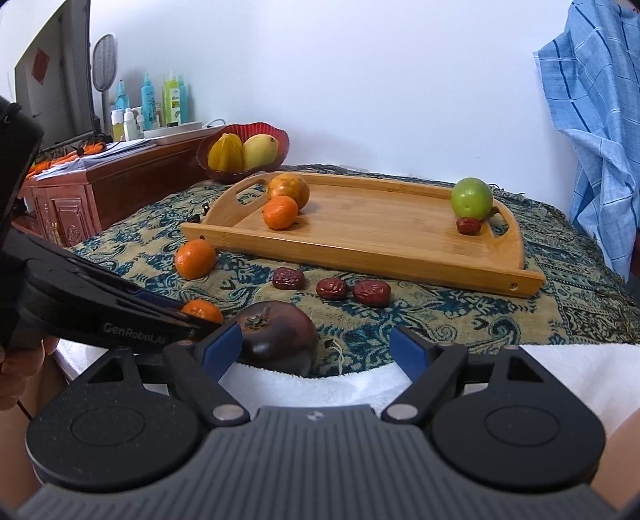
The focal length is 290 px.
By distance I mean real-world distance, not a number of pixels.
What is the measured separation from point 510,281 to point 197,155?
64.1 centimetres

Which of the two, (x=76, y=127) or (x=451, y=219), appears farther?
(x=76, y=127)

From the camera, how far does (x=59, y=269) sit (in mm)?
116

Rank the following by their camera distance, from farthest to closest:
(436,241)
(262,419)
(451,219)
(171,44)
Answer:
1. (171,44)
2. (451,219)
3. (436,241)
4. (262,419)

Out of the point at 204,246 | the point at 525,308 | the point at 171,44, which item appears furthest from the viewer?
the point at 171,44

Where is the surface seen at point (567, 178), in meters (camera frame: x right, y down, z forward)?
(0.667, -0.202, 0.563)

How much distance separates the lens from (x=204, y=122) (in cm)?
87.7

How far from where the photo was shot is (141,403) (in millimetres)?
53

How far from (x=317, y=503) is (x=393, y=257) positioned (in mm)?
227

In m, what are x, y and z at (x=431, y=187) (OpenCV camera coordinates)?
(0.183, -0.108, 0.445)

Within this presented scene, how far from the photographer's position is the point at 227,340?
0.110m

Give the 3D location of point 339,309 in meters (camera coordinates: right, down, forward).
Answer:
(0.017, 0.042, 0.226)

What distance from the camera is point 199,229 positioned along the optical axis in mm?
307

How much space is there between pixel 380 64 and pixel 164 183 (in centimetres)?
60.4

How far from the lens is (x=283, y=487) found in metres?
0.037

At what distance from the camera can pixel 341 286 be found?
0.772 ft

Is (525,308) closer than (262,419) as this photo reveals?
No

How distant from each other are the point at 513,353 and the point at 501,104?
0.750 m

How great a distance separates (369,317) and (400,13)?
2.476ft

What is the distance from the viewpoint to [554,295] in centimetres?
22.7

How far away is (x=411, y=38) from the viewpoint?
0.574 metres

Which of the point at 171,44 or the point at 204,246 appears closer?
the point at 204,246

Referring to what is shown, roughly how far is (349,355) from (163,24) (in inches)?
48.36
